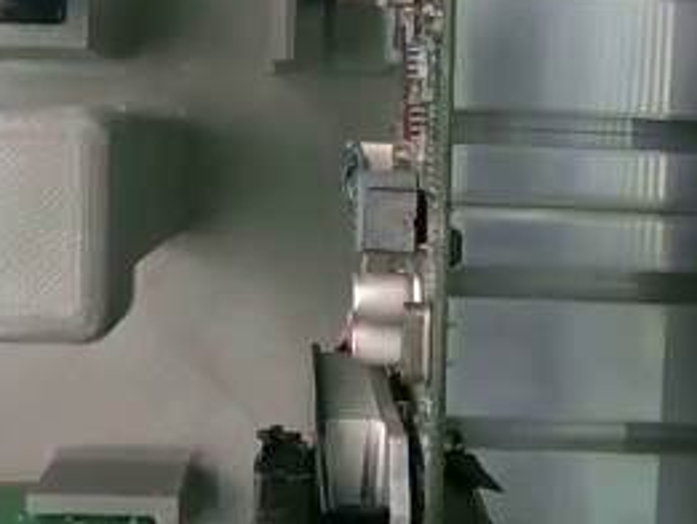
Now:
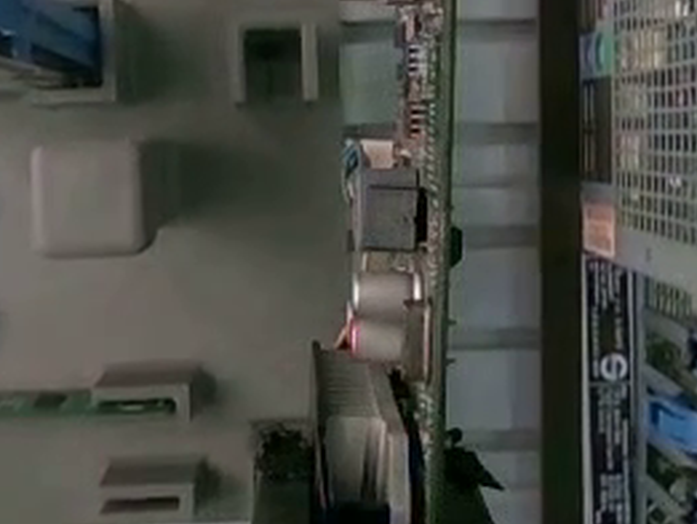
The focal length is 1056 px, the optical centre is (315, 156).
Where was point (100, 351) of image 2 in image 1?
[49, 427]
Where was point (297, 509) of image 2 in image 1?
on the gripper
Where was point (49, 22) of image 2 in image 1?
out of view
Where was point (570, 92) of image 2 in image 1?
out of view
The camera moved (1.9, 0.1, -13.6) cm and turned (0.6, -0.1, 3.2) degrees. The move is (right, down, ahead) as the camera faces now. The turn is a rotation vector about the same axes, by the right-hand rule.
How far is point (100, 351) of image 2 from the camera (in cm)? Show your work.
Same point in image 1: (49, 427)
Lens distortion: small
With the camera's turn undone = (49, 427) rotated by (-0.6, 0.1, -3.2) degrees = (66, 453)
Parallax in y = 453 − 351 = 102 px
Pixels from centre = 453 − 156 = 297 px
Depth = (focal length × move down − pixels from centre × move ahead) ÷ parallax = (1056 × 0.1 − 297 × (-13.6)) ÷ 102 = (105.6 − (-4039.2)) ÷ 102 = 4144.8 ÷ 102 = 40.6 cm
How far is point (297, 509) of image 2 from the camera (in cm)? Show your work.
Same point in image 1: it moves with the camera, so can't triangulate
Depth ≈ 12.2 cm
